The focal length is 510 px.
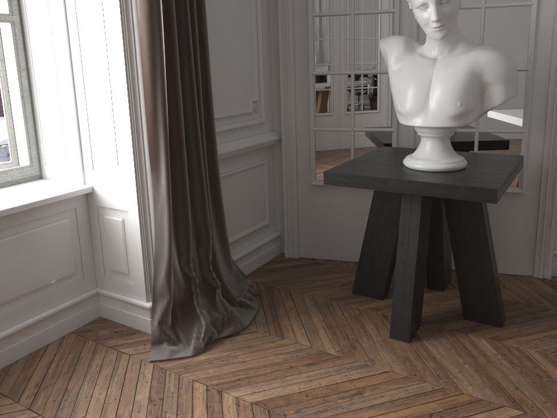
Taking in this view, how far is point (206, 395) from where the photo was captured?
2044mm

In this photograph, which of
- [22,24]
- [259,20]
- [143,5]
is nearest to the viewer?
[143,5]

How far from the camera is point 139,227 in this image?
7.77ft

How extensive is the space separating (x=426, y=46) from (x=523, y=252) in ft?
4.54

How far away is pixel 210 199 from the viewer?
2.49m

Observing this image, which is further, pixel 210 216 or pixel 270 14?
pixel 270 14

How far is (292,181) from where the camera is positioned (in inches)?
126

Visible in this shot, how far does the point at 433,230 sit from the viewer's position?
2684 mm

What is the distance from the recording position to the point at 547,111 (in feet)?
8.83

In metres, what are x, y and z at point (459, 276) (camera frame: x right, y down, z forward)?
(0.87, 0.32, 2.49)

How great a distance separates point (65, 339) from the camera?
2.47 metres

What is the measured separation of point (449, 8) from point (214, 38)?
119 cm

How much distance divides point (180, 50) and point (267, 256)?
1486 millimetres

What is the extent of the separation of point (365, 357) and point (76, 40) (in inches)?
74.9

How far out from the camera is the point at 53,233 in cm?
239

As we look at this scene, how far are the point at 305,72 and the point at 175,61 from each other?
1.03 metres

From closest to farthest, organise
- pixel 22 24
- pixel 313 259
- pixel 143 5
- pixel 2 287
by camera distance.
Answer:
pixel 143 5, pixel 2 287, pixel 22 24, pixel 313 259

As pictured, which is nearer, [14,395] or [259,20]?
[14,395]

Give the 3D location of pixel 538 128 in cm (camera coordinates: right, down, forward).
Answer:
(141, -43, 274)

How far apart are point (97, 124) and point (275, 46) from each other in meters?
1.25

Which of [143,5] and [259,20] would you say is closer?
[143,5]

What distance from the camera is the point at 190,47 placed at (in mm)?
2246

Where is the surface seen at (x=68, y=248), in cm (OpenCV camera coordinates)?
(-100, 19, 247)
